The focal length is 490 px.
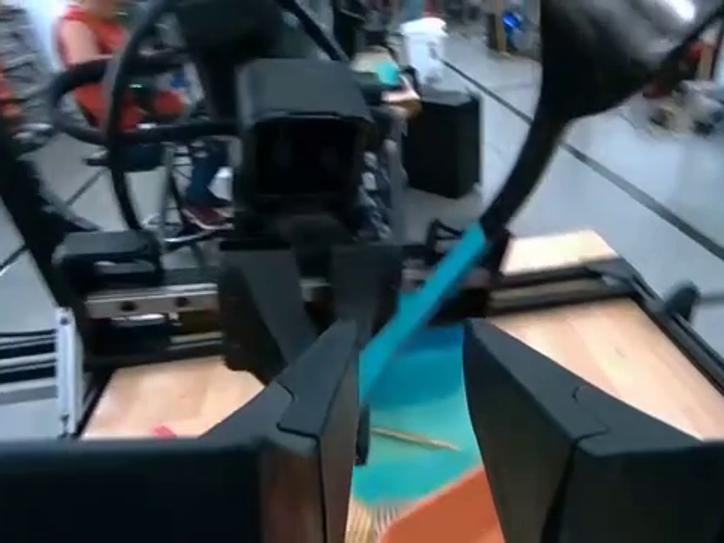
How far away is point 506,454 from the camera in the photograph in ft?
0.273

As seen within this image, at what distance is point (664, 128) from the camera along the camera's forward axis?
3.878 m

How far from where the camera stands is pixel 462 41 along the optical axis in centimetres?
584.6

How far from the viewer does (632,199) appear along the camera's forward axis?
2927 millimetres

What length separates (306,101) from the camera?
18.3 cm

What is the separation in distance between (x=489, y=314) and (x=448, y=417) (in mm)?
190

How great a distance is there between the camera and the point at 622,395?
0.535 meters

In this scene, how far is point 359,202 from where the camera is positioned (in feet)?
0.701

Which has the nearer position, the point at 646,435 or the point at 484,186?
the point at 646,435

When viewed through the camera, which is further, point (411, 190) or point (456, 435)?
point (411, 190)

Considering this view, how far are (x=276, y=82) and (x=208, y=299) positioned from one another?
0.089 m

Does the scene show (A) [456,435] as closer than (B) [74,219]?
Yes

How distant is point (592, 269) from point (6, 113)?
2.514ft

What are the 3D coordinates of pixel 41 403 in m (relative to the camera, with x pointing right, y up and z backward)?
(-0.419, -0.172, -0.636)

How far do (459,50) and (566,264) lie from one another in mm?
5586

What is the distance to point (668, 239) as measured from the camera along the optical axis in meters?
2.497

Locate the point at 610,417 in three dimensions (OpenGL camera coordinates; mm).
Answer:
(33, -19, -64)
